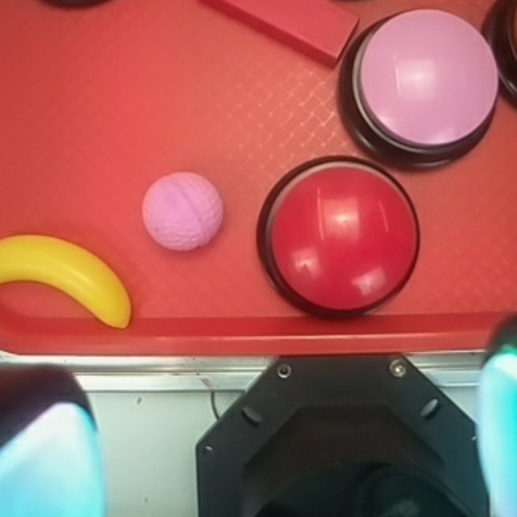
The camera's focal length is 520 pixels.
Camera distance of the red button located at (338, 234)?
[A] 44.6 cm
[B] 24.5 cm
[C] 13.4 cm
B
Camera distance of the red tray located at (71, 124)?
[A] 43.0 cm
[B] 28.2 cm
B
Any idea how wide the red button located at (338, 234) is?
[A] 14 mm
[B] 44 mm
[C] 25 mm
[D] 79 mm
D
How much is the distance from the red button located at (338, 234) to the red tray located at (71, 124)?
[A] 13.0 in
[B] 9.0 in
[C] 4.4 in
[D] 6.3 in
D
